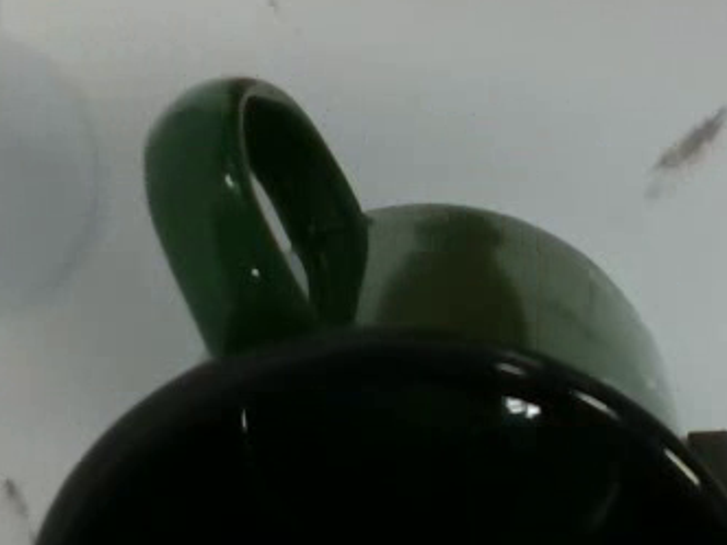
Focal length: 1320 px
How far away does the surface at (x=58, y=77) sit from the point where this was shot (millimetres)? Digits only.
356
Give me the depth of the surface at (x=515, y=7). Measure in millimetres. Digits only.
342
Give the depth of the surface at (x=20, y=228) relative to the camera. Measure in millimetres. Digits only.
321
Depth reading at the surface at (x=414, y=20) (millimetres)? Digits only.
347
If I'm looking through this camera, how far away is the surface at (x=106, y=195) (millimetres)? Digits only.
362
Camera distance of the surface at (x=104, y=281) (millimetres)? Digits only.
362
